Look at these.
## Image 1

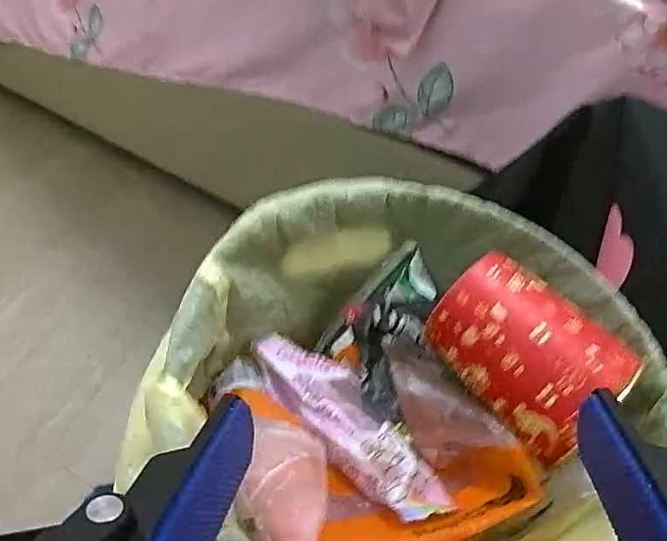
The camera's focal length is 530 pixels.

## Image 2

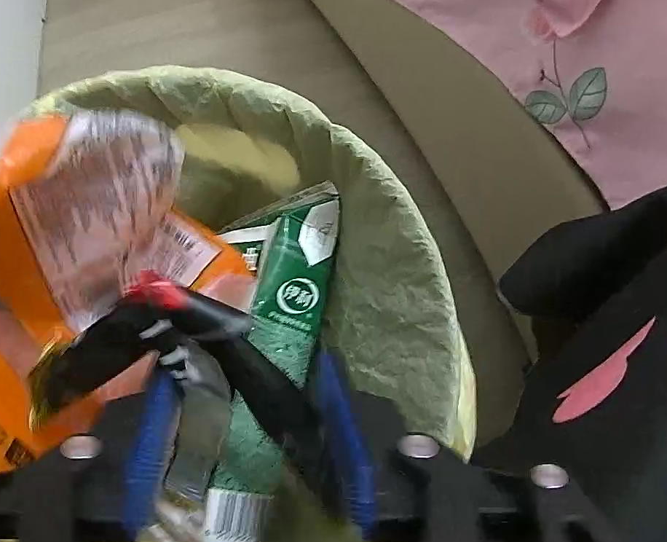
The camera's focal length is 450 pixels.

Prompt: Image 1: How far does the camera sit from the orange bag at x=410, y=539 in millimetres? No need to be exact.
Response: 154 mm

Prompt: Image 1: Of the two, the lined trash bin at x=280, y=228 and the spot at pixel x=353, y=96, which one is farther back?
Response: The spot at pixel x=353, y=96

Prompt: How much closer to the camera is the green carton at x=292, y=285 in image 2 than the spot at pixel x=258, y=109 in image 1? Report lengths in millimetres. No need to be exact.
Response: 543 mm

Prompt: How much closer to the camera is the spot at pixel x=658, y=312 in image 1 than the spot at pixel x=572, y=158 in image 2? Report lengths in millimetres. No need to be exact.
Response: 177 mm

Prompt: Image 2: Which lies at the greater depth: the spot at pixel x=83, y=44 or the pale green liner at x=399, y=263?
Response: The spot at pixel x=83, y=44

